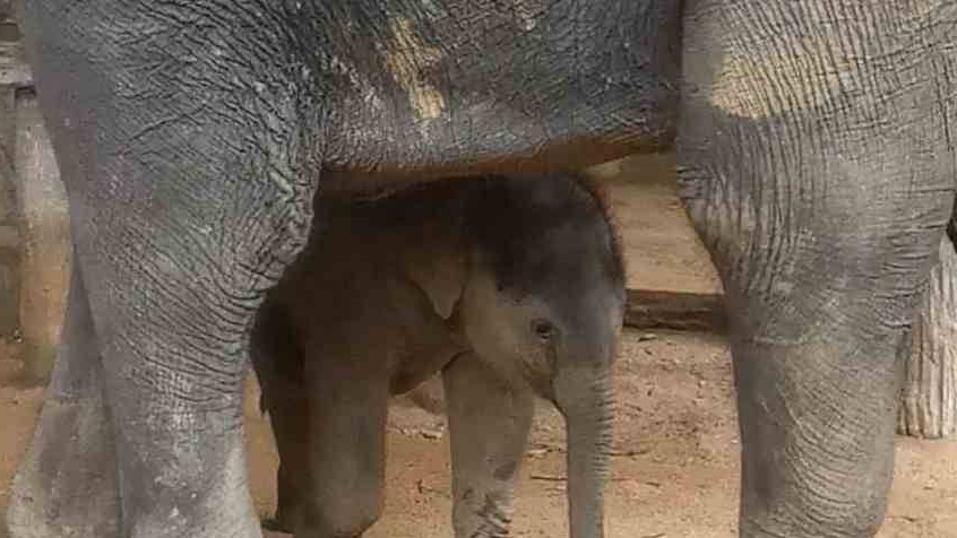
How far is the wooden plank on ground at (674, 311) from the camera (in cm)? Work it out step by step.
Edge pixels: (625, 308), (723, 313)
Real size ≈ 26.3 cm
Size in the image = √((723 − 625)² + (313 − 308)²) = 98 px
Focal length ≈ 1920 px
Distance = focal length × real size / size in the image = 1920 × 26.3 / 98 = 515.3 cm
